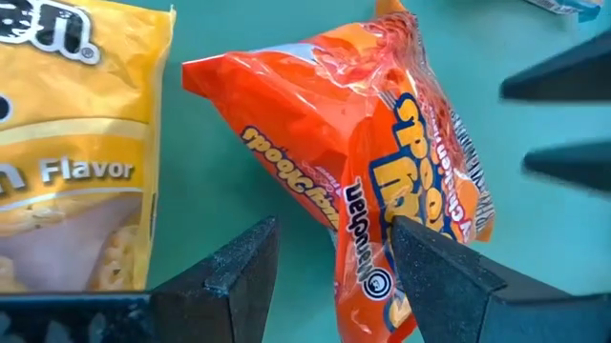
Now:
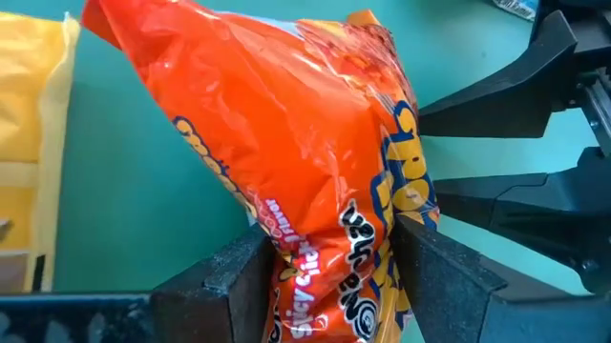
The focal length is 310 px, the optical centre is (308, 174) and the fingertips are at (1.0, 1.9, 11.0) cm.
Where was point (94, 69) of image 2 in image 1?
[181, 40]
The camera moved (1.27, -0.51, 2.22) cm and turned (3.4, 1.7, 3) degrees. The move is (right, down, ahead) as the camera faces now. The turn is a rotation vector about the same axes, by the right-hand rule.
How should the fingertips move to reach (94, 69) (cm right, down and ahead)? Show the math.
Match in image 1: (181, 40)
Lens distortion: small
With the camera's turn undone = (181, 40) rotated by (-3.4, -1.7, -3) degrees = (167, 67)
Parallax in x = 167 - 94 = 73 px
Pixels from centre = 167 - 308 = -141 px
Depth = (focal length * move right - pixels from centre * move ahead) / parallax = (310 * 1.27 - (-141) * 2.22) / 73 = (393.7 - (-313.02)) / 73 = 706.72 / 73 = 9.7 cm
Right of the camera = (x - centre x) * depth / focal length = (94 - 308) * 9.7 / 310 = -6.7 cm
Down from the camera = (y - centre y) * depth / focal length = (69 - 174) * 9.7 / 310 = -3.3 cm
Offset = (right, down, depth) - fingertips = (-6.7, -3.3, 9.7) - (1.0, 1.9, 11.0) = (-7.7, -5.2, -1.3) cm
If I closed now, would that point be between the fingertips? no
